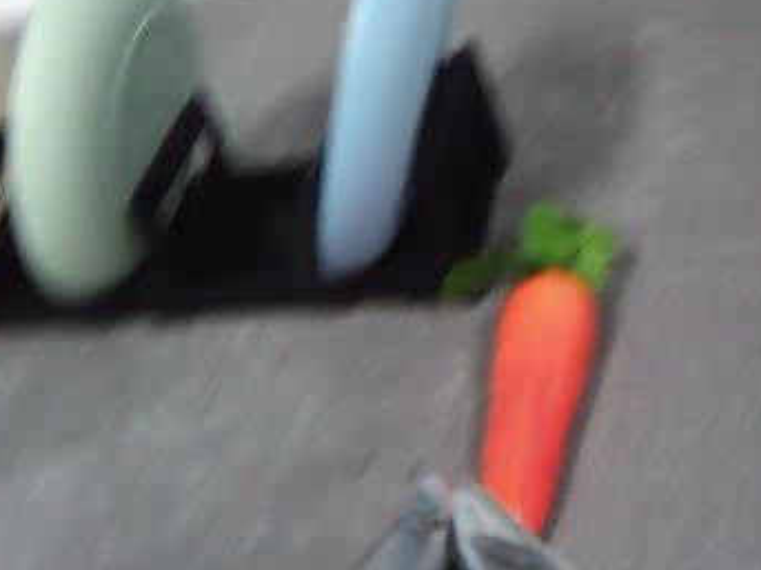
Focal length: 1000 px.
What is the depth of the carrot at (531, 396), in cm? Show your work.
Physical size ≈ 3.7 cm
Opposite edges: (488, 387), (577, 407)
Apparent size = √((577 - 488)² + (407 - 387)²) = 91 px
Depth = focal length × physical size / apparent size = 1000 × 3.7 / 91 = 40.7 cm
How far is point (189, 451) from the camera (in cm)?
47.2
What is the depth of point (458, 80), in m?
0.48
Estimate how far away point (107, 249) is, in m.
0.47
